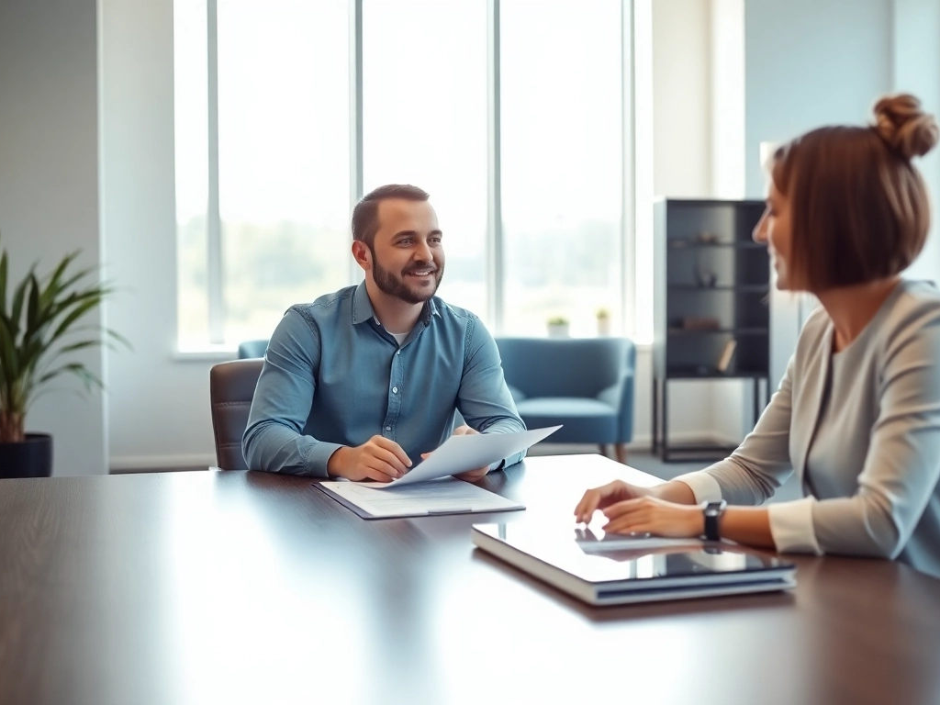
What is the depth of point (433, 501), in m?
1.928
